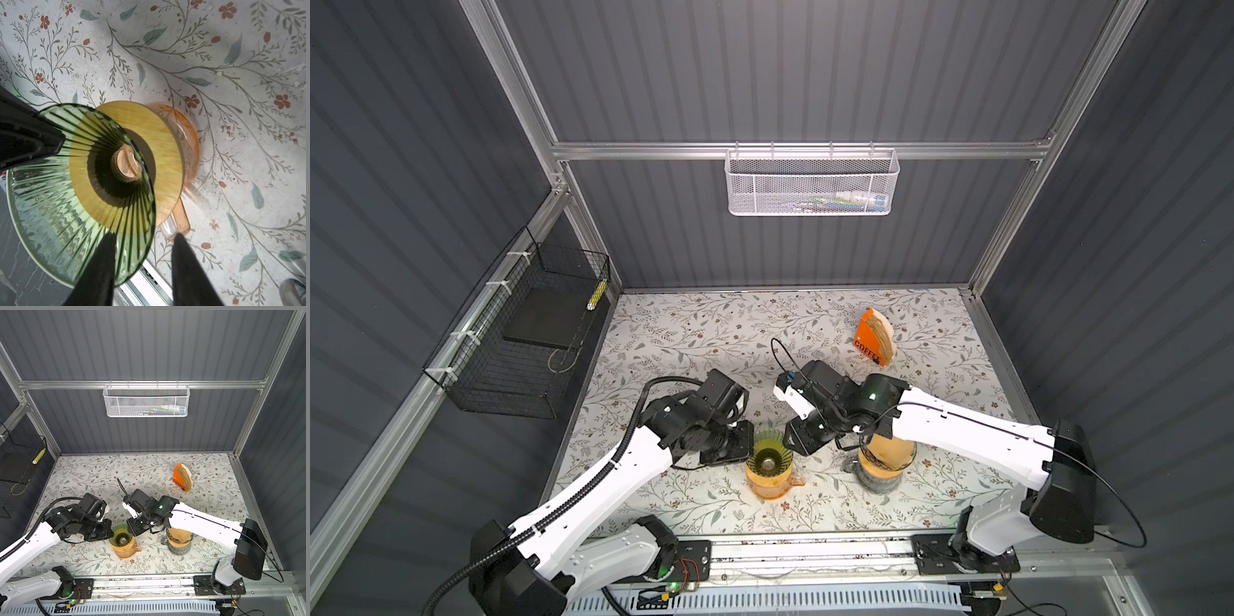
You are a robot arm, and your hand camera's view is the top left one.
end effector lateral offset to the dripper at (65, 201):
left by 5.5 centimetres
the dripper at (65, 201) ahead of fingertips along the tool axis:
5.2 centimetres
